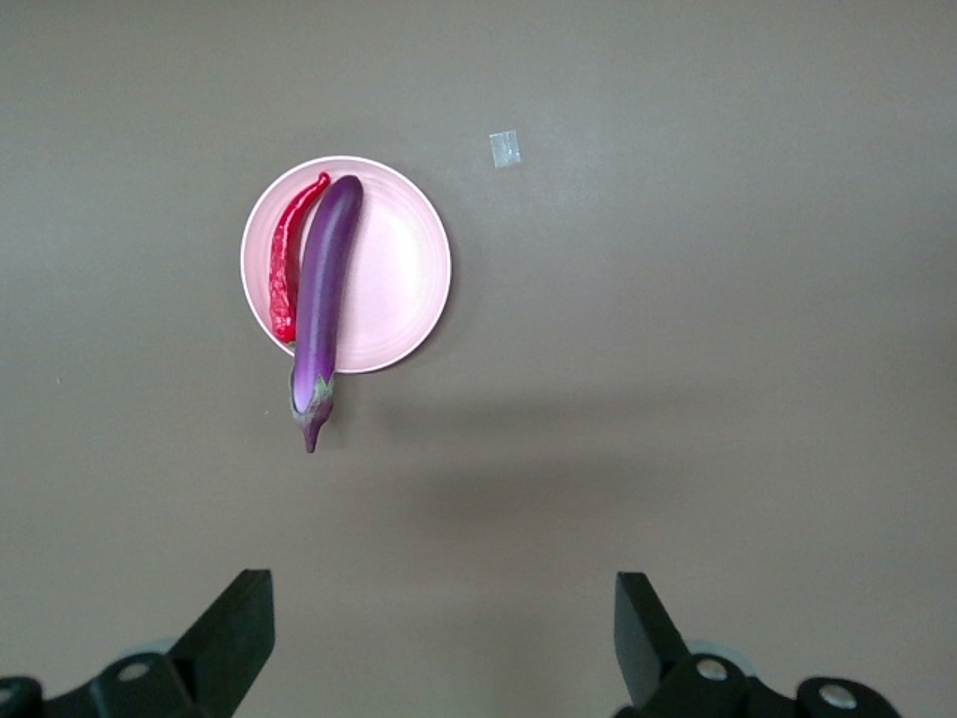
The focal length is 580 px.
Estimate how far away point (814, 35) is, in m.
0.496
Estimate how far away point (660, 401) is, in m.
0.556
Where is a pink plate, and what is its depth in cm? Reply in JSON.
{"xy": [399, 265], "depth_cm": 54.9}
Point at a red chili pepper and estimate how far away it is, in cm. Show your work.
Position in the image: (287, 238)
Edges: (274, 333), (306, 187)
Apparent size = √((306 − 274)² + (333 − 187)²) = 149 px
Physical size ≈ 13.9 cm
Distance from the camera = focal length × physical size / apparent size = 580 × 13.9 / 149 = 54.1 cm
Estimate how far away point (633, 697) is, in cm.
12.9
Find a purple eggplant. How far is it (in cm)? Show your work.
Position in the image: (331, 238)
Edges: (303, 432), (340, 178)
Apparent size = √((340 − 303)² + (432 − 178)²) = 257 px
Physical size ≈ 22.9 cm
Distance from the camera = focal length × physical size / apparent size = 580 × 22.9 / 257 = 51.7 cm
